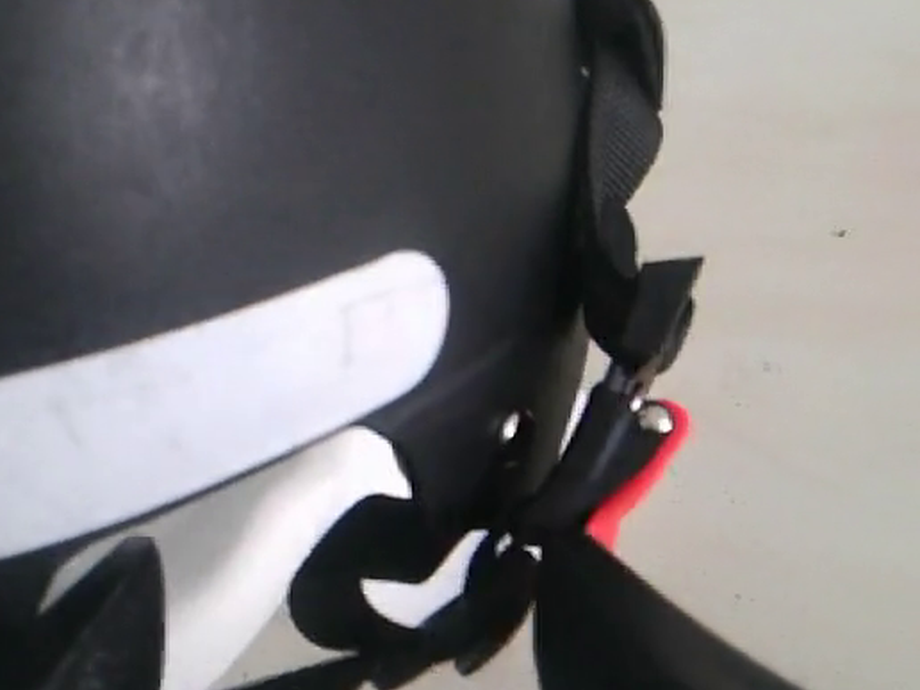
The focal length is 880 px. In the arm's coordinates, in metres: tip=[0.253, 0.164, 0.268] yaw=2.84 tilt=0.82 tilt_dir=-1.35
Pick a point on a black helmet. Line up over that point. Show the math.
Black helmet: pixel (136, 145)
Where the gripper would land: (663, 641)
Error right in the image ≈ 0.007 m, ignoring height (the point only appears left of the landing spot because of the viewpoint)
Error up in the image ≈ 0.036 m
Image right, in the arm's axes = (cos(yaw), sin(yaw)) = (cos(2.84), sin(2.84)) = (-0.955, 0.297)
Image up, in the arm's axes = (-sin(yaw), cos(yaw)) = (-0.297, -0.955)
Move = error right × image right + error up × image up = 0.007 × (-0.955, 0.297) + 0.036 × (-0.297, -0.955) = (-0.017, -0.032) m
Goal = tip + move = (0.253, 0.164) + (-0.017, -0.032) = (0.236, 0.132) m
Distance to move = √((-0.017)² + (-0.032)²) = 0.036 m
Already lined up (within 0.02 m)? 0.036 ≥ 0.02, so no
